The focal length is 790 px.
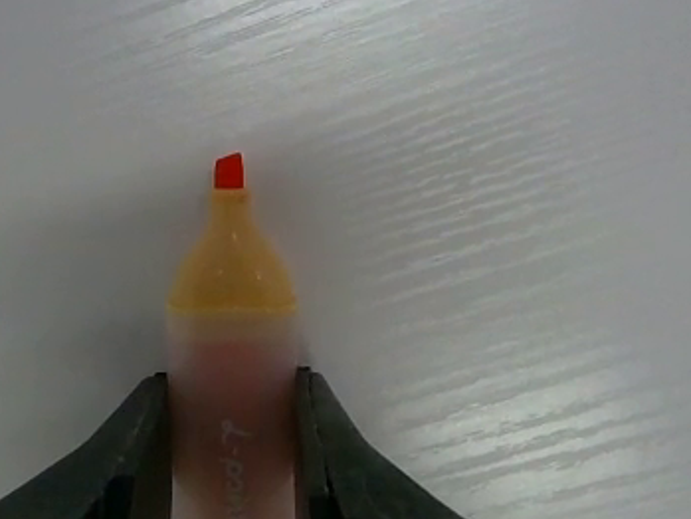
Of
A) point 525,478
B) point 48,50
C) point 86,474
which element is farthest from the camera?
point 525,478

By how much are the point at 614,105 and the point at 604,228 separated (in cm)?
2.3

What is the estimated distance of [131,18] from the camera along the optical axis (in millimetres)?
139

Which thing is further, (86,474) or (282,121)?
(282,121)

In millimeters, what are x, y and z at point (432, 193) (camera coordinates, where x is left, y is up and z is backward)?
(-16, 12, -149)

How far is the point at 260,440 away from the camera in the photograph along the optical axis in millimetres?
141

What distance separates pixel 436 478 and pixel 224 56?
92 millimetres

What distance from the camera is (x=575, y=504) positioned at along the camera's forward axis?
0.163 meters

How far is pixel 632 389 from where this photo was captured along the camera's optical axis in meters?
0.159

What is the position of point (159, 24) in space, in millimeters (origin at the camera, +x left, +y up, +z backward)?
(34, 42, -140)

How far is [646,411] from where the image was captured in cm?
16.1

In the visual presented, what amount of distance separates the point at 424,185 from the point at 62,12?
0.240 feet

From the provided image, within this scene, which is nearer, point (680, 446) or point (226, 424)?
point (226, 424)

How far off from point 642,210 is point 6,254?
0.121m

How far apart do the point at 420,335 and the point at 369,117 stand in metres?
0.043

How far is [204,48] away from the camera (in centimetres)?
14.1

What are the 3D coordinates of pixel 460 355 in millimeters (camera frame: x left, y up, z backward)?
(-22, -19, -155)

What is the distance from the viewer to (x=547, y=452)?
0.525 feet

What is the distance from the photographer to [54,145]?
0.141 meters

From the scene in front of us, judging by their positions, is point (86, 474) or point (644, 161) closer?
point (86, 474)

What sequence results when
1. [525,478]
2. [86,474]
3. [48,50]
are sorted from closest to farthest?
[86,474], [48,50], [525,478]

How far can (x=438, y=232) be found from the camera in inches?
5.93

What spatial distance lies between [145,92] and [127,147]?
1.1cm
